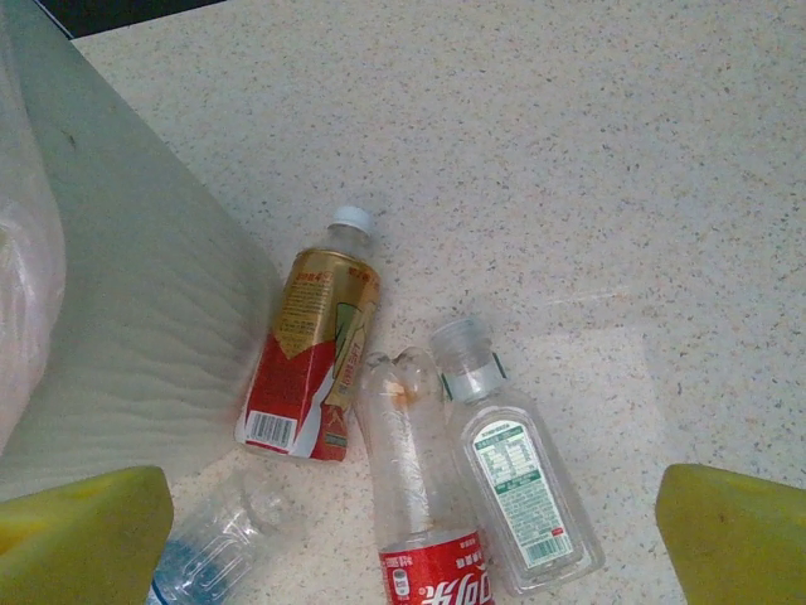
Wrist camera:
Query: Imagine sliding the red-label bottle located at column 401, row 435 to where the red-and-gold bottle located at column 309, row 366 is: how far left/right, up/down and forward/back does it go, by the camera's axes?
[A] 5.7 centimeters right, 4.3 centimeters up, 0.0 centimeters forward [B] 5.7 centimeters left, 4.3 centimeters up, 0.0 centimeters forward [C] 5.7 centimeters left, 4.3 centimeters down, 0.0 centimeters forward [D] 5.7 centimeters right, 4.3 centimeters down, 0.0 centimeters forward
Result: [B]
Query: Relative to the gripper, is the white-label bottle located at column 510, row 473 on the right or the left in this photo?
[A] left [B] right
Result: [B]
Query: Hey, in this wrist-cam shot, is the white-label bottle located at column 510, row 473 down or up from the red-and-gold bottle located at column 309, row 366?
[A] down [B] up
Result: [A]
